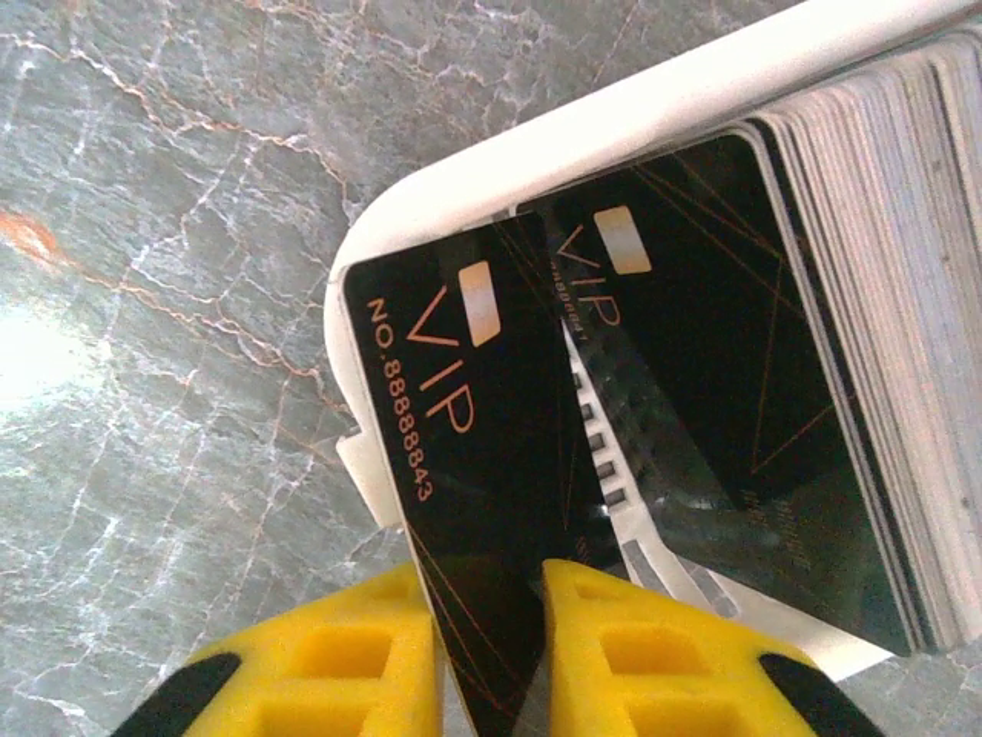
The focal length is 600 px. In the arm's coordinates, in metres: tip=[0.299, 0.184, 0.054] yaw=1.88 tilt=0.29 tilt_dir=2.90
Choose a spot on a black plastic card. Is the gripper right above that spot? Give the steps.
Black plastic card: at (445, 459)
Going straight down, the gripper lands at: (499, 589)
Gap right in the image ≈ -0.008 m
Gap up in the image ≈ 0.028 m
Image right, in the arm's axes = (cos(yaw), sin(yaw)) = (cos(1.88), sin(1.88)) = (-0.304, 0.953)
Image up, in the arm's axes = (-sin(yaw), cos(yaw)) = (-0.953, -0.304)
Move = gap right * image right + gap up * image up = -0.008 * (-0.304, 0.953) + 0.028 * (-0.953, -0.304) = (-0.024, -0.016) m
New position = tip + move = (0.299, 0.184) + (-0.024, -0.016) = (0.275, 0.168) m
Length of the move = sqrt((-0.024)^2 + (-0.016)^2) = 0.029 m
Lined up (within 0.02 m)? 0.029 >= 0.02, so no
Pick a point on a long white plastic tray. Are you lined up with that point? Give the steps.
Long white plastic tray: at (614, 117)
Going straight down, the gripper lands at: (499, 589)
Gap right in the image ≈ 0.015 m
Gap up in the image ≈ 0.069 m
Image right, in the arm's axes = (cos(yaw), sin(yaw)) = (cos(1.88), sin(1.88)) = (-0.304, 0.953)
Image up, in the arm's axes = (-sin(yaw), cos(yaw)) = (-0.953, -0.304)
Move = gap right * image right + gap up * image up = 0.015 * (-0.304, 0.953) + 0.069 * (-0.953, -0.304) = (-0.070, -0.007) m
New position = tip + move = (0.299, 0.184) + (-0.070, -0.007) = (0.229, 0.177) m
Length of the move = sqrt((-0.070)^2 + (-0.007)^2) = 0.070 m
Lined up (within 0.02 m)? 0.070 >= 0.02, so no
